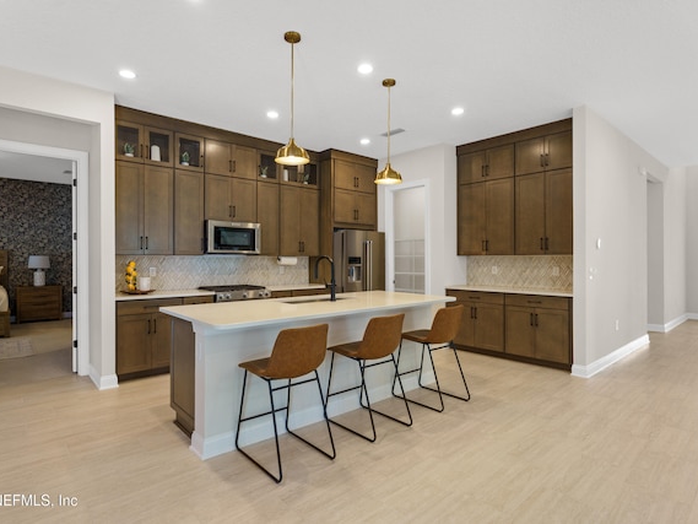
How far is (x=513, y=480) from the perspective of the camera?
7.96ft

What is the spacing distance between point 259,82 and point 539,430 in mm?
3774

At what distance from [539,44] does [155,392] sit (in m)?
4.47

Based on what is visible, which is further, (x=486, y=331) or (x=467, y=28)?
(x=486, y=331)

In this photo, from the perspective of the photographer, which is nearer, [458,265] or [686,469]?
[686,469]

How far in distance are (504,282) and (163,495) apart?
16.5 feet

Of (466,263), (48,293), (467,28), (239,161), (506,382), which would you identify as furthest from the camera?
(48,293)

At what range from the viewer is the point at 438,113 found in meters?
4.65

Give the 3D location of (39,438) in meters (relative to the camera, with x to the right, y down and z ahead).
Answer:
(-2.21, 1.26, 2.85)

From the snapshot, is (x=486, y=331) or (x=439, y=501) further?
(x=486, y=331)

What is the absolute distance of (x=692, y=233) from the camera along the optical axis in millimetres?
8465

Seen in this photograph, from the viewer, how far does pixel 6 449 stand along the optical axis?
2676mm

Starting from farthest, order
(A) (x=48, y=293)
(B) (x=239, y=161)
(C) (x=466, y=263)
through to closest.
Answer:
(A) (x=48, y=293) > (C) (x=466, y=263) > (B) (x=239, y=161)

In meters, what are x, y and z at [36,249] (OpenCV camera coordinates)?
(-6.40, -0.25, 8.15)

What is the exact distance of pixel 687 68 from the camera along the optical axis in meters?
3.60

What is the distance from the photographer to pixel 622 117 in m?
4.83

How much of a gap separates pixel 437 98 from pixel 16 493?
451cm

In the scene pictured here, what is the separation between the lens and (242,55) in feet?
10.8

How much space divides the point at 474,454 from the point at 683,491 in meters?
1.11

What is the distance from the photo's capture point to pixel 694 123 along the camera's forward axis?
5.09m

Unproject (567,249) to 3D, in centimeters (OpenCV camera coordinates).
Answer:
(255, -14, 487)

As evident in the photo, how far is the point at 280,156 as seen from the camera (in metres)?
3.22

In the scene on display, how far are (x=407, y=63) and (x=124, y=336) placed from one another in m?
3.74
